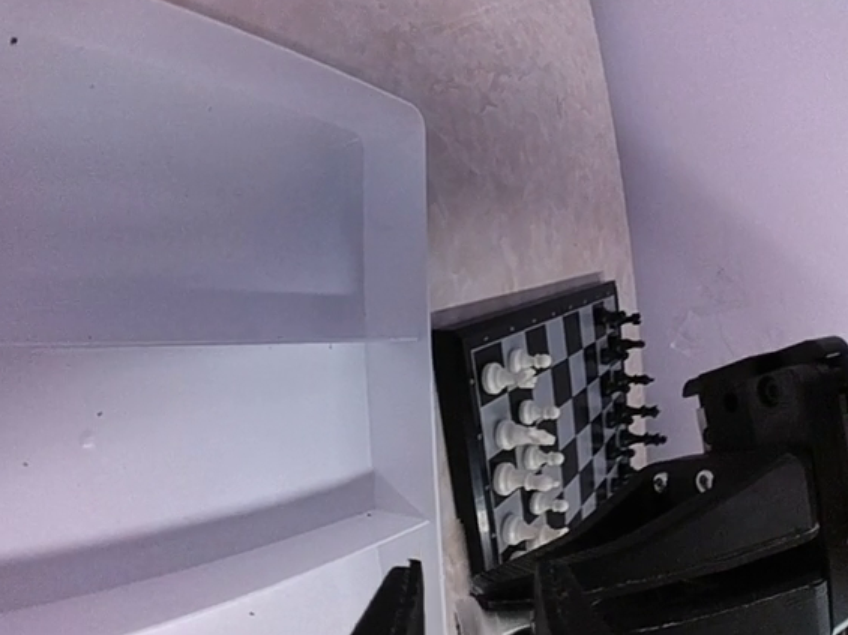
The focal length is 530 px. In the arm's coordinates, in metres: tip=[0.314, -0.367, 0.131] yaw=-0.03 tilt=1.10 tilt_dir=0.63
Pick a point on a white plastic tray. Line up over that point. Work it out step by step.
White plastic tray: at (215, 469)
Going straight down, the gripper lands at: (185, 499)
Gap right in the picture ≈ 0.013 m
Gap up in the picture ≈ 0.009 m
Picture right, in the arm's axes = (cos(yaw), sin(yaw)) = (cos(-0.03), sin(-0.03)) = (1.000, -0.030)
Picture up, in the arm's axes = (-sin(yaw), cos(yaw)) = (0.030, 1.000)
Move = gap right × picture right + gap up × picture up = 0.013 × (1.000, -0.030) + 0.009 × (0.030, 1.000) = (0.013, 0.009) m
Target = tip + move = (0.314, -0.367) + (0.013, 0.009) = (0.327, -0.358) m
Length of the move = √(0.013² + 0.009²) = 0.016 m
Already lined up (within 0.02 m)? 0.016 < 0.02, so yes
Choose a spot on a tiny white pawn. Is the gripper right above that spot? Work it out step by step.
Tiny white pawn: at (535, 458)
Going straight down, the gripper lands at: (185, 499)
Gap right in the picture ≈ 0.219 m
Gap up in the picture ≈ -0.006 m (measured in the arm's xy plane; from this camera angle, the point appears above the landing spot)
Picture right, in the arm's axes = (cos(yaw), sin(yaw)) = (cos(-0.03), sin(-0.03)) = (1.000, -0.030)
Picture up, in the arm's axes = (-sin(yaw), cos(yaw)) = (0.030, 1.000)
Move = gap right × picture right + gap up × picture up = 0.219 × (1.000, -0.030) + (-0.006) × (0.030, 1.000) = (0.219, -0.013) m
Target = tip + move = (0.314, -0.367) + (0.219, -0.013) = (0.533, -0.380) m
Length of the move = √(0.219² + (-0.013)²) = 0.219 m
Lined up (within 0.02 m)? 0.219 ≥ 0.02, so no
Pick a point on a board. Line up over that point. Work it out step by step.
Board: at (562, 326)
Going straight down, the gripper lands at: (185, 499)
Gap right in the picture ≈ 0.280 m
Gap up in the picture ≈ 0.084 m
Picture right, in the arm's axes = (cos(yaw), sin(yaw)) = (cos(-0.03), sin(-0.03)) = (1.000, -0.030)
Picture up, in the arm's axes = (-sin(yaw), cos(yaw)) = (0.030, 1.000)
Move = gap right × picture right + gap up × picture up = 0.280 × (1.000, -0.030) + 0.084 × (0.030, 1.000) = (0.283, 0.076) m
Target = tip + move = (0.314, -0.367) + (0.283, 0.076) = (0.597, -0.291) m
Length of the move = √(0.283² + 0.076²) = 0.293 m
Already lined up (within 0.02 m)? 0.293 ≥ 0.02, so no
